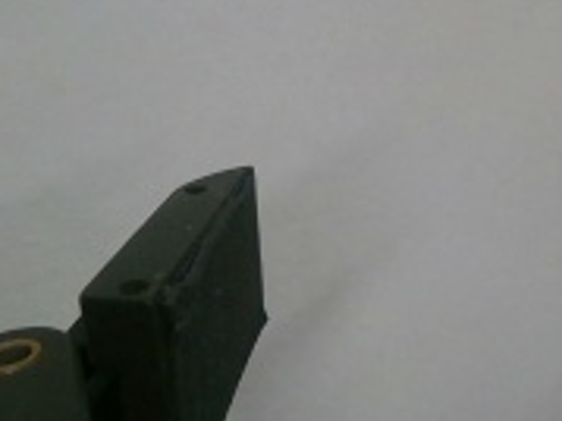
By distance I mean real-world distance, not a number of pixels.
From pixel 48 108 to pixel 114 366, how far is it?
0.342 feet

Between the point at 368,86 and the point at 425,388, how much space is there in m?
0.085

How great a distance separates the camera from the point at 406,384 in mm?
156

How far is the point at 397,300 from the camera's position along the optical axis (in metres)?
0.165

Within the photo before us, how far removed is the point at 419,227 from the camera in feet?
0.576

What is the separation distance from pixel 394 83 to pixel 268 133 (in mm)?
43

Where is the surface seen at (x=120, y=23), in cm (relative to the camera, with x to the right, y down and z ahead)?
(-3.9, -4.7, 18.1)

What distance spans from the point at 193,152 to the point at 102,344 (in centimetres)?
9.9

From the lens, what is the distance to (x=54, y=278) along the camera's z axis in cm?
14.9

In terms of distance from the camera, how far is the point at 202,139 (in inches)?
6.76

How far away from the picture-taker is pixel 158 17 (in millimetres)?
184

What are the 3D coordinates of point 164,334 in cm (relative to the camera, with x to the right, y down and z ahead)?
(-1.1, 1.3, 7.3)

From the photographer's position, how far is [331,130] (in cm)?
18.3

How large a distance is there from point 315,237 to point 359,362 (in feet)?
0.105

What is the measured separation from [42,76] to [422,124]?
0.097m

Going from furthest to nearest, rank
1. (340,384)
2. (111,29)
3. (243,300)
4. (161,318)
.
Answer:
(111,29)
(340,384)
(243,300)
(161,318)

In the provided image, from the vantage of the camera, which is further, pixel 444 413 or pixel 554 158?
pixel 554 158

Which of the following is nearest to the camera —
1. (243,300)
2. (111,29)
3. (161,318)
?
(161,318)

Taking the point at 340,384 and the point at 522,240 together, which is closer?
the point at 340,384

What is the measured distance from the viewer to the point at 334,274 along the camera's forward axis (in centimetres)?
16.4

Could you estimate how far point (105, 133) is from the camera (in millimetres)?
166

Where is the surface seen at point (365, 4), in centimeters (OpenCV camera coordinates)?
(2.6, -6.3, 20.6)

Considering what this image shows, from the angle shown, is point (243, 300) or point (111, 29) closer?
point (243, 300)
